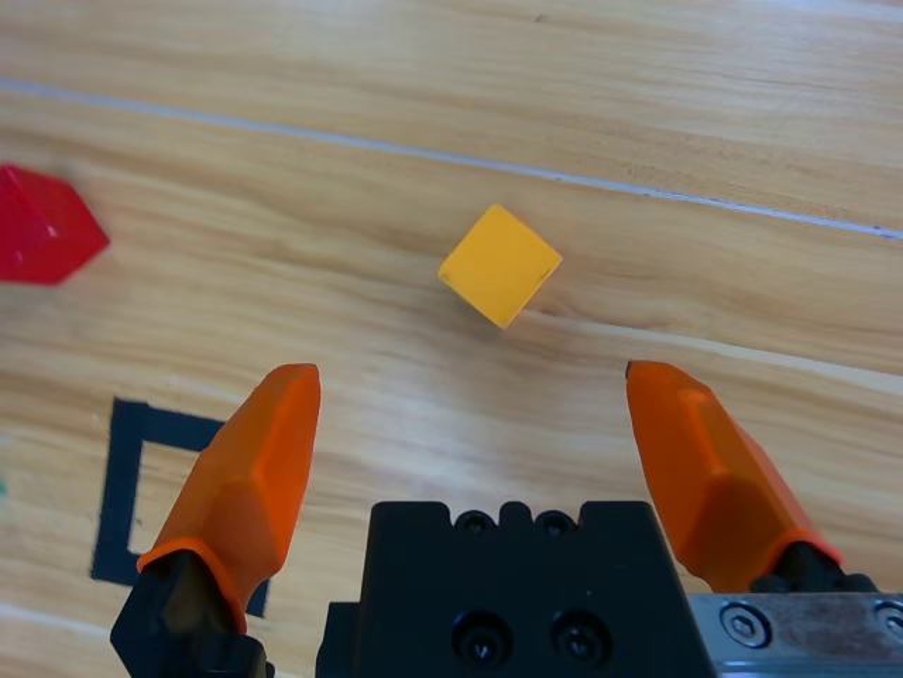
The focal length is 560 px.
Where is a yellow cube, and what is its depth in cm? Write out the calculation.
Position in the image: (497, 266)
Edges: (469, 302), (529, 229)
Size in the image = √((529 - 469)² + (302 - 229)²) = 94 px
Physical size ≈ 4.0 cm
Distance from the camera = focal length × physical size / size in the image = 560 × 4.0 / 94 = 23.8 cm
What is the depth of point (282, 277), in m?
0.28
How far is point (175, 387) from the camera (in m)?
0.29
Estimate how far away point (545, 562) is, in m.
0.07
